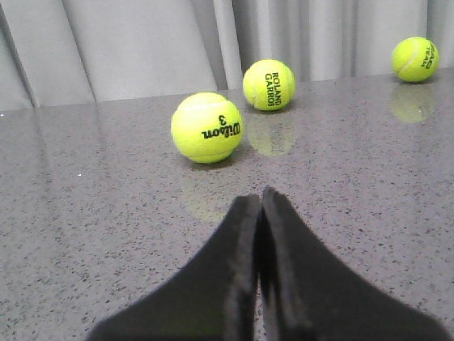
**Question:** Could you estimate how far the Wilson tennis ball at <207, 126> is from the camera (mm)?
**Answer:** About 353 mm

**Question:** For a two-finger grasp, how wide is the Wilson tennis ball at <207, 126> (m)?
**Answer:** About 0.065 m

